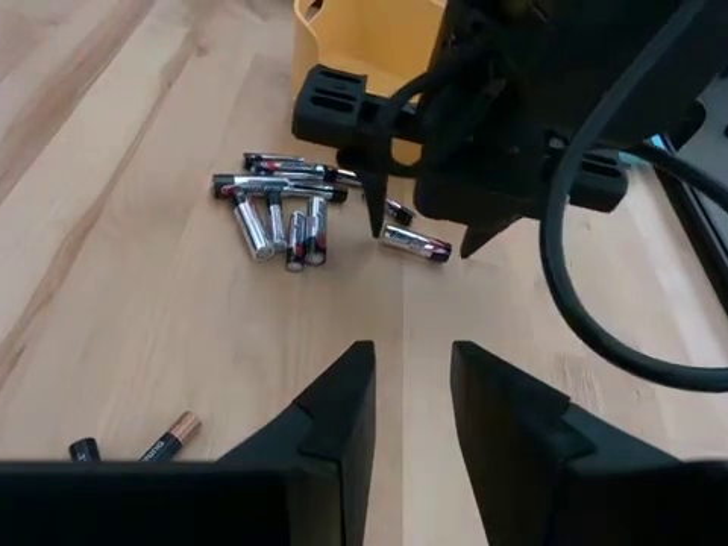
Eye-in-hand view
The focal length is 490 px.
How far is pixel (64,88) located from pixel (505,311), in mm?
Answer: about 342 millimetres
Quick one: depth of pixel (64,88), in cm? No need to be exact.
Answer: about 34 centimetres
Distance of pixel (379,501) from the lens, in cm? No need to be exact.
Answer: about 23 centimetres
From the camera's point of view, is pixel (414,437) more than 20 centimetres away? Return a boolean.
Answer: true
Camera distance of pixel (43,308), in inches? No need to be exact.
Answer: about 9 inches
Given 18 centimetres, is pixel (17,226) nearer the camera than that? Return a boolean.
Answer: false
